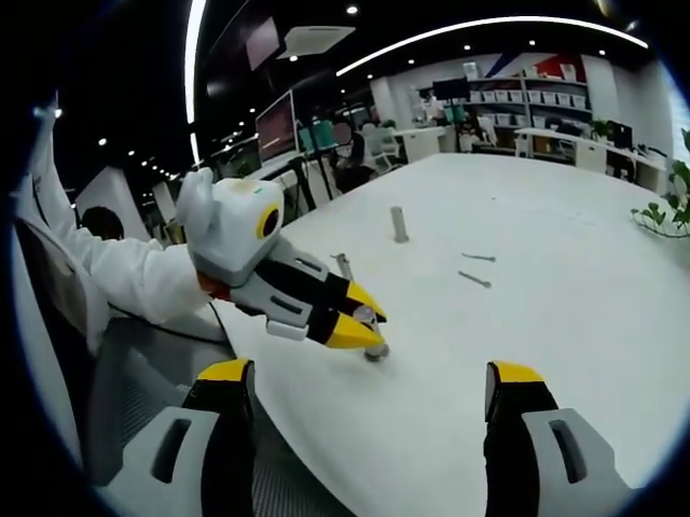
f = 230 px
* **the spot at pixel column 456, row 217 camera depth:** 432 mm
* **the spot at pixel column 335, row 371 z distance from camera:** 222 mm
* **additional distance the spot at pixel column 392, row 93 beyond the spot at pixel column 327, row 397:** 4570 mm
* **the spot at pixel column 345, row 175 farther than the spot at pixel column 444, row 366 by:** 2242 mm
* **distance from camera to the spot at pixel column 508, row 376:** 110 mm
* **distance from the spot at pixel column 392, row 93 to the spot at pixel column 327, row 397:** 6568 mm
